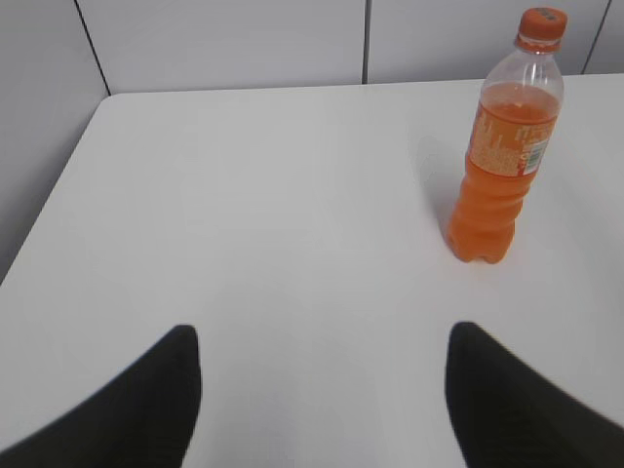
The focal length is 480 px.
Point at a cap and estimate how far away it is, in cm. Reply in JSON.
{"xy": [542, 24], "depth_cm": 33.5}
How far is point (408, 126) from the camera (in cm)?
64.2
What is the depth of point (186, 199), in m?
0.547
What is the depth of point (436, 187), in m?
0.549
